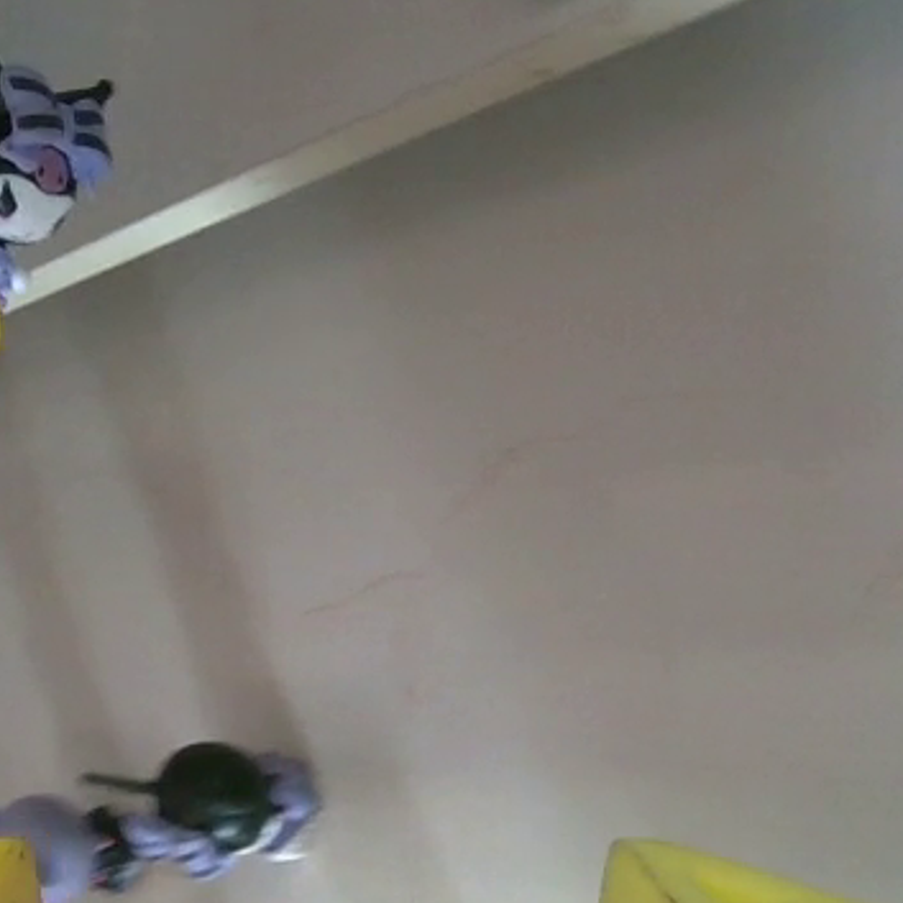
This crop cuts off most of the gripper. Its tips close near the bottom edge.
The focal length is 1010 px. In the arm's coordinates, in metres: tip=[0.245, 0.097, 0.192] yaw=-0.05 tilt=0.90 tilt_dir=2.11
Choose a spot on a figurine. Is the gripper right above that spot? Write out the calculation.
Figurine: at (1, 152)
Spot straight below the gripper: (753, 824)
Error right in the image: about -0.095 m
Error up in the image: about 0.129 m
Image right, in the arm's axes = (cos(yaw), sin(yaw)) = (cos(-0.05), sin(-0.05)) = (0.999, -0.050)
Image up, in the arm's axes = (-sin(yaw), cos(yaw)) = (0.050, 0.999)
Move = error right * image right + error up * image up = -0.095 * (0.999, -0.050) + 0.129 * (0.050, 0.999) = (-0.088, 0.134) m
Target = tip + move = (0.245, 0.097) + (-0.088, 0.134) = (0.157, 0.231) m
Length of the move = sqrt((-0.088)^2 + 0.134^2) = 0.160 m
Lined up (within 0.02 m)? 0.160 >= 0.02, so no
